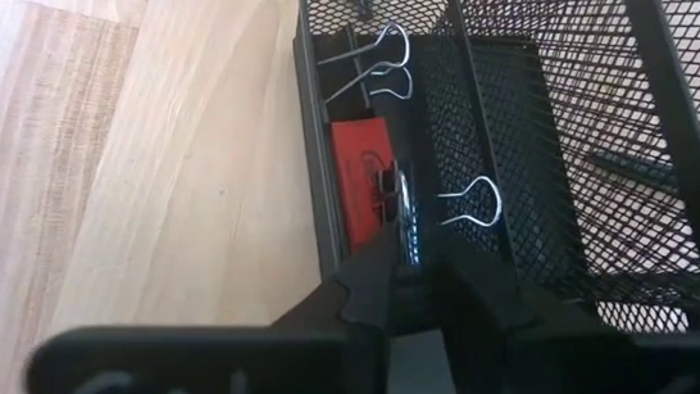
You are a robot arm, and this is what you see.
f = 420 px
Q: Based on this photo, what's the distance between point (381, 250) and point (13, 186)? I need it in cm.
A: Roughly 11.9 cm
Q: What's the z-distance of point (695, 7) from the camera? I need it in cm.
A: Roughly 21.0 cm
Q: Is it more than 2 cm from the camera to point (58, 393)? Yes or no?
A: Yes
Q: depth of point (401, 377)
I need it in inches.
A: Roughly 5.6 in
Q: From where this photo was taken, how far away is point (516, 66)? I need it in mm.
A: Roughly 169 mm
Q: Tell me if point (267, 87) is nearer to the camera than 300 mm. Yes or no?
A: Yes
